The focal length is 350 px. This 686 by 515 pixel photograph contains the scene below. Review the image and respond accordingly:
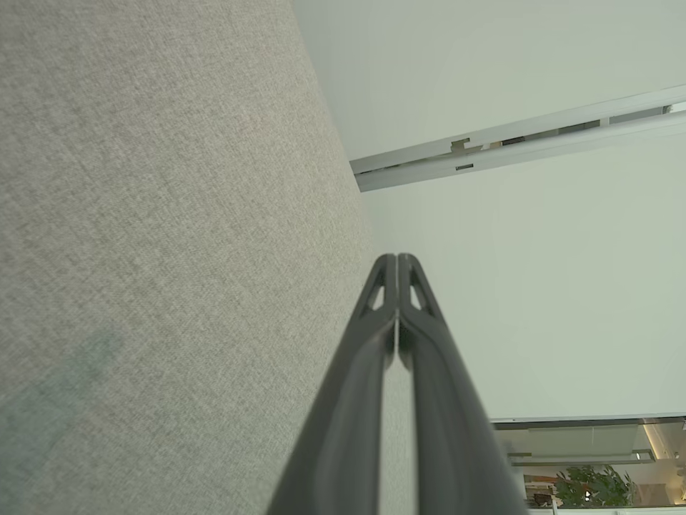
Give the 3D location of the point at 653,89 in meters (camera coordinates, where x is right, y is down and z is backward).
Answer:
(0.513, -0.280, -0.498)

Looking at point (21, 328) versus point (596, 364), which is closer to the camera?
point (21, 328)

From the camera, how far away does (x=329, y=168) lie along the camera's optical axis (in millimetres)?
337

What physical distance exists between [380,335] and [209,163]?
0.527 feet

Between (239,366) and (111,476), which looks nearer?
(111,476)

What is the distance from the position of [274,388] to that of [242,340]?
0.041m

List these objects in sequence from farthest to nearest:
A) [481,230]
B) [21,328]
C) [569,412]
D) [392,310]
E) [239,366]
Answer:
[569,412] > [481,230] > [239,366] > [21,328] > [392,310]

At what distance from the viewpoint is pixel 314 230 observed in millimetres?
288

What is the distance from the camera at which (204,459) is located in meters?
0.172

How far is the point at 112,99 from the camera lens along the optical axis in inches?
6.06

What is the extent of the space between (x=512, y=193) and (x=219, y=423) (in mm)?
662

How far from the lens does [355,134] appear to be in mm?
673

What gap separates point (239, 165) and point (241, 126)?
27 millimetres

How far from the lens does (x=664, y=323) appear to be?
73.1cm

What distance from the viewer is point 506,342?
89.3 cm

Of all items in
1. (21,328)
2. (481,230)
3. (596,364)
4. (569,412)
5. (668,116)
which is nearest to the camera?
(21,328)

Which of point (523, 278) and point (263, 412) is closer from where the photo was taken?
point (263, 412)

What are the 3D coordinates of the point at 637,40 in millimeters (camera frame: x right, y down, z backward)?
(458, -341, -468)

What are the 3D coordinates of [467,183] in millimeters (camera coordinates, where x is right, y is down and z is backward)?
(252, -150, -677)

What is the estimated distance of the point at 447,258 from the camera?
2.585 ft

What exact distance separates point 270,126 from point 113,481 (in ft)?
0.706

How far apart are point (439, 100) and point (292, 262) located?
1.621 ft

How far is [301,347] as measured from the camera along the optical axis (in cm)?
24.9
